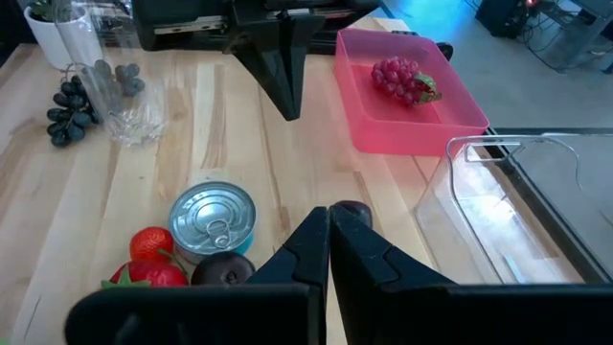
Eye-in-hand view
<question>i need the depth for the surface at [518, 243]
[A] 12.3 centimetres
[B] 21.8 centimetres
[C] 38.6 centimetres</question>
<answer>[C]</answer>
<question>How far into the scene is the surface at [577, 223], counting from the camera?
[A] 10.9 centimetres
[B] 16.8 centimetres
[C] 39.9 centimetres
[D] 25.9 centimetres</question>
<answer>[C]</answer>
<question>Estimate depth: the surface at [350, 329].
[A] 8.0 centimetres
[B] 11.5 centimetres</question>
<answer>[A]</answer>
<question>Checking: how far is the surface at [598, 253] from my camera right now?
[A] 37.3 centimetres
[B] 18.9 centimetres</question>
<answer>[A]</answer>
